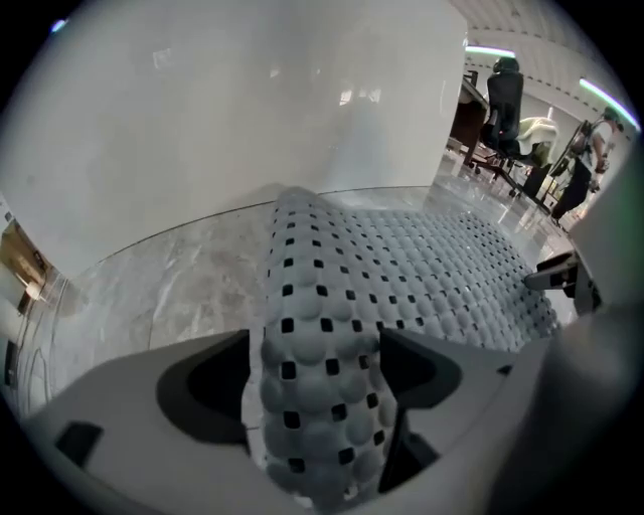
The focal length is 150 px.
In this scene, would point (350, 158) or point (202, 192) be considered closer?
point (202, 192)

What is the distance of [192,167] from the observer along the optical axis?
19.8 centimetres

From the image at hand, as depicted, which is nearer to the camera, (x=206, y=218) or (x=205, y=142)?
(x=205, y=142)

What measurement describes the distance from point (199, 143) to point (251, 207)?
6.19 inches

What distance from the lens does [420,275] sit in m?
0.138

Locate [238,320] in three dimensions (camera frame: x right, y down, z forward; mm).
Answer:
(-92, 70, 152)

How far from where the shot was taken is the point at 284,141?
0.761 feet

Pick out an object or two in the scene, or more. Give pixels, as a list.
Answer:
- white wall (253, 122)

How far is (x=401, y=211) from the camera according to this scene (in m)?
0.291

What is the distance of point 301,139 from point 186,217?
28.2 centimetres

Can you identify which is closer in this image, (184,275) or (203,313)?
(203,313)

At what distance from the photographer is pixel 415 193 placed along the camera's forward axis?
1.217ft

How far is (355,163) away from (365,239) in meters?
0.215

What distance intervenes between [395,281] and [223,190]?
0.324m

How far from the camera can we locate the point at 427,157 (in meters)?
0.346

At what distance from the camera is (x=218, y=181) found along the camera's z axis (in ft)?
0.779

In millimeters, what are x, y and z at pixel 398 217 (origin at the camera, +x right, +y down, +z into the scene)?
(155, -80, 275)

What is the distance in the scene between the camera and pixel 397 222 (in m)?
0.263
